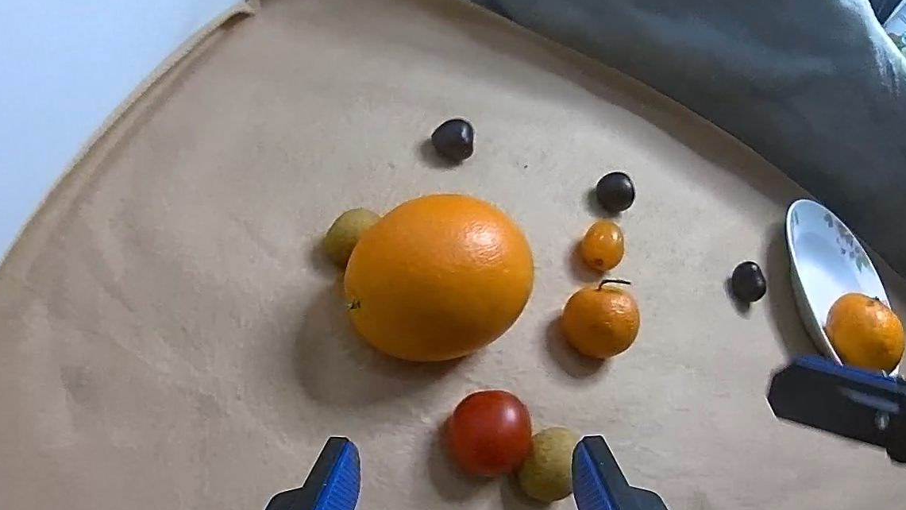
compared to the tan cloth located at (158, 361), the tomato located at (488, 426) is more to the right in this shot.
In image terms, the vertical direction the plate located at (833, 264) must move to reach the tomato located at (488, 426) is down.
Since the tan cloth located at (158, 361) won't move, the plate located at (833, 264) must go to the left in the image to meet it.
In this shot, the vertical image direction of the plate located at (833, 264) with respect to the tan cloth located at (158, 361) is up.
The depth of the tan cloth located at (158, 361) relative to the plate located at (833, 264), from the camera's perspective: closer.
